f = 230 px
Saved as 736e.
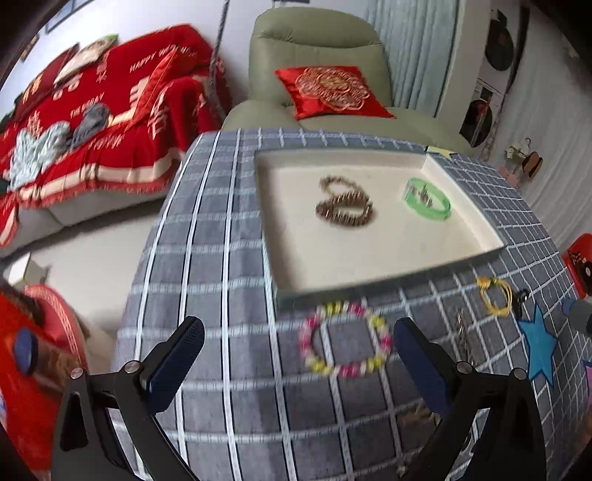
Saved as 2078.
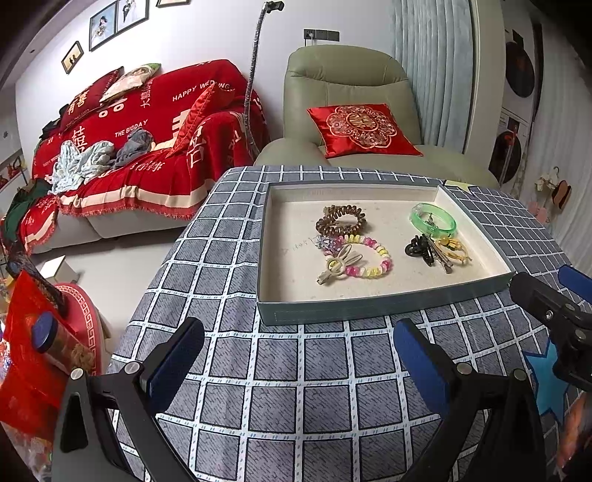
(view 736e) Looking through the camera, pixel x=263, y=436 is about 5 in away.
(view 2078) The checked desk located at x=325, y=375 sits 6 in from the camera.
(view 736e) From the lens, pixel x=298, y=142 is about 15 in away.
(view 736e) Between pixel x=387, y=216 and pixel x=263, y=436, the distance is 10 in.
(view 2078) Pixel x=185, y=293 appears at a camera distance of 9 in.
